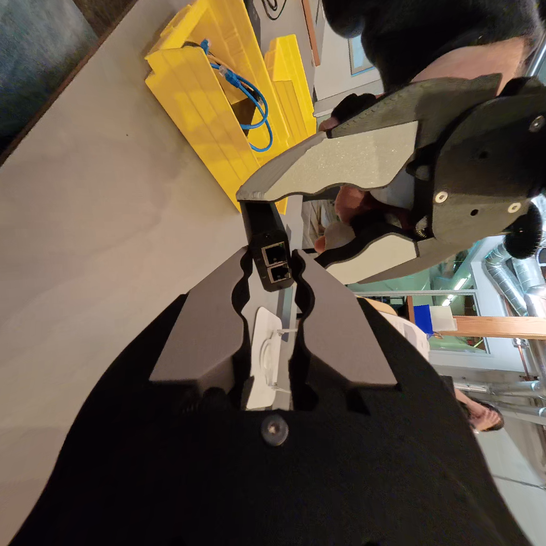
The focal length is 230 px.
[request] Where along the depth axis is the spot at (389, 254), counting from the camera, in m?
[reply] 0.145 m.
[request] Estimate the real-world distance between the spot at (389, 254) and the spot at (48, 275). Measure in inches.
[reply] 11.1 in.
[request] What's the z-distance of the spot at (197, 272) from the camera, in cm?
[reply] 38.0 cm.
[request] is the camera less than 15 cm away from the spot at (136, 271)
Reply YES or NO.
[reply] NO.
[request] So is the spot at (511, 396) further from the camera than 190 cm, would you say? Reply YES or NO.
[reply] YES.
